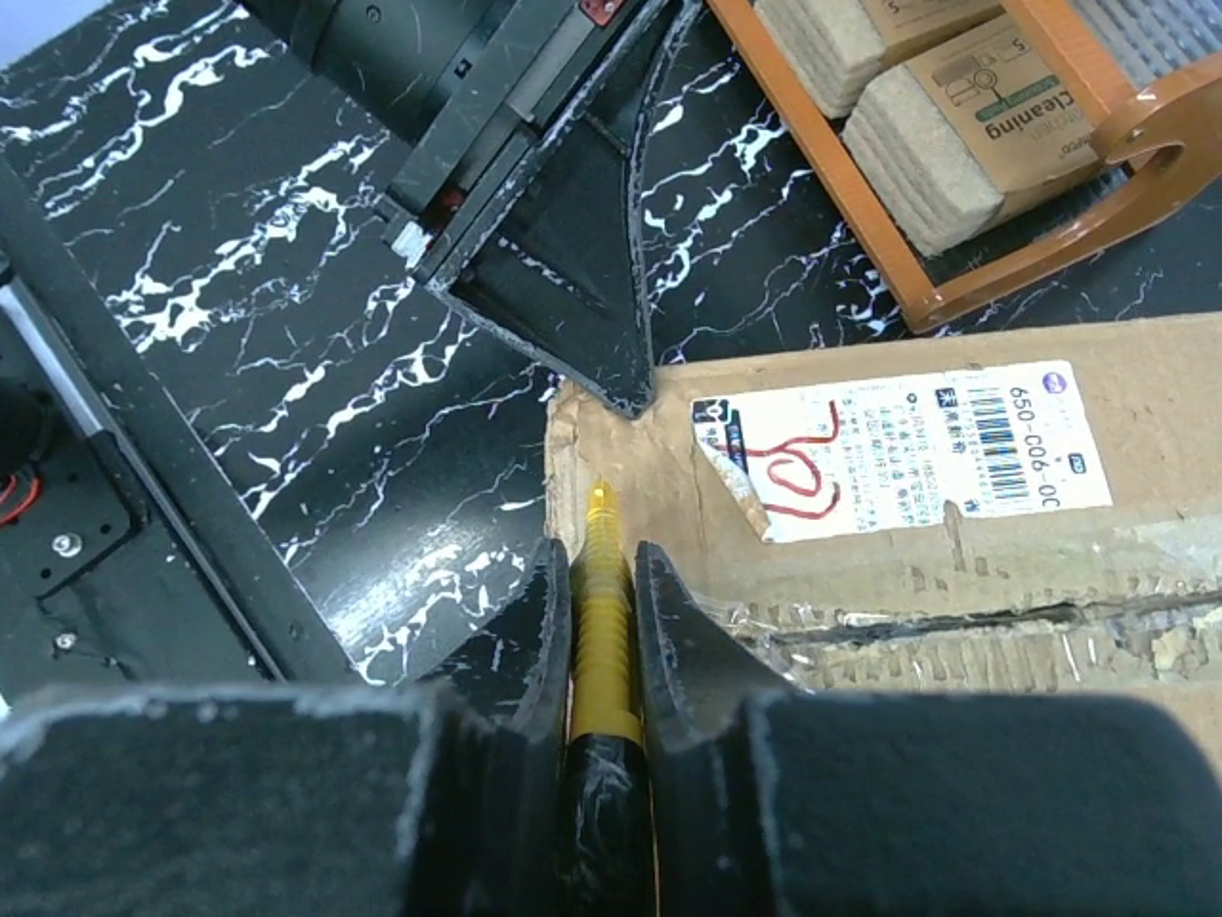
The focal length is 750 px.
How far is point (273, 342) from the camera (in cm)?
46.5
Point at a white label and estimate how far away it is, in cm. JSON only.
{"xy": [846, 457], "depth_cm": 24.0}
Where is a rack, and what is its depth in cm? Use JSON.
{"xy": [1159, 128], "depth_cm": 30.7}
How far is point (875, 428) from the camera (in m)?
0.24
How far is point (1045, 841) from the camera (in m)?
0.03
